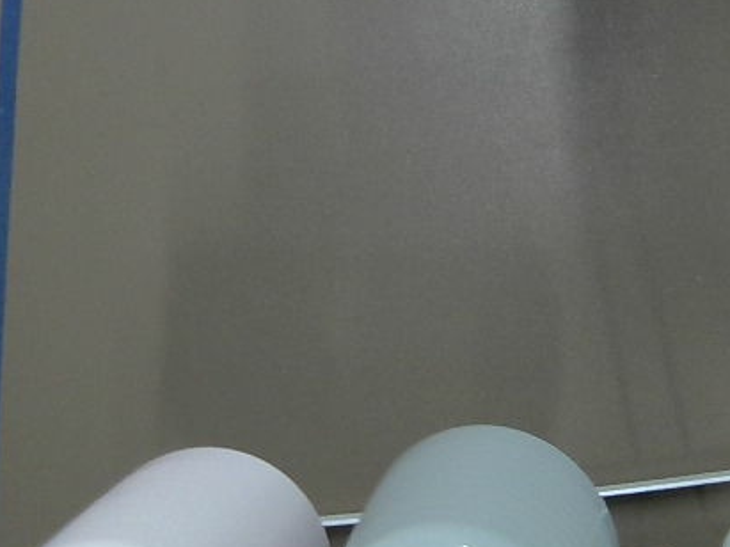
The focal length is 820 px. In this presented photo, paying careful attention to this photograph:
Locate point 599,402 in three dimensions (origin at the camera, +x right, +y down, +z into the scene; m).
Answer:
(0.090, 0.049, 0.310)

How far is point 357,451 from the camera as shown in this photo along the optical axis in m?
0.325

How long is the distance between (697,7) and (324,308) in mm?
194

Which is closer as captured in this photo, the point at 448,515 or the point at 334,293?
the point at 448,515

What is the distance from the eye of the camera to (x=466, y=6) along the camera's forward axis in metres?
0.341

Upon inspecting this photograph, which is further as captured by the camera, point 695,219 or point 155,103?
point 155,103

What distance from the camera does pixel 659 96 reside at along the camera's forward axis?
12.64 inches

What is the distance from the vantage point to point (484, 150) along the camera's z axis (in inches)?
13.07

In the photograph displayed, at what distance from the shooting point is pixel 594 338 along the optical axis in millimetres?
314

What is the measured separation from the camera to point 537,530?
0.170m

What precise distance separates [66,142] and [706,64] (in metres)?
0.272

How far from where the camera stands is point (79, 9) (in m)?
0.375

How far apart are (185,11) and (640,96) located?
7.83 inches

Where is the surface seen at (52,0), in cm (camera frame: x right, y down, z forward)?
(-14.0, -12.3, 37.8)

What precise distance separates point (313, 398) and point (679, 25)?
8.31 inches

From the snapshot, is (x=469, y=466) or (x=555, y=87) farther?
(x=555, y=87)

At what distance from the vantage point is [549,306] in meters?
0.319

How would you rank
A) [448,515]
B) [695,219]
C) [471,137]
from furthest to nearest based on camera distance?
[471,137] → [695,219] → [448,515]

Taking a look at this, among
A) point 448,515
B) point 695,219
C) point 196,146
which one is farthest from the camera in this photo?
point 196,146

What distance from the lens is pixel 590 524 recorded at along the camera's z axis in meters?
0.185

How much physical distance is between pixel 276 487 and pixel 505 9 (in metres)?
0.222

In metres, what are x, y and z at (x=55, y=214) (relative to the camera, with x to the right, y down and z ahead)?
(-0.132, -0.026, 0.363)

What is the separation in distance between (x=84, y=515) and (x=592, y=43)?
0.255 metres
